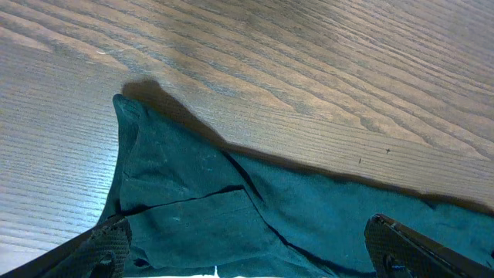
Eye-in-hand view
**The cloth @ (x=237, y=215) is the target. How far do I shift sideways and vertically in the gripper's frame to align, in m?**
Move 0.010 meters to the left and 0.099 meters down.

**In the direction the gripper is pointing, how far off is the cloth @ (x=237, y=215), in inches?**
4.5 inches forward.

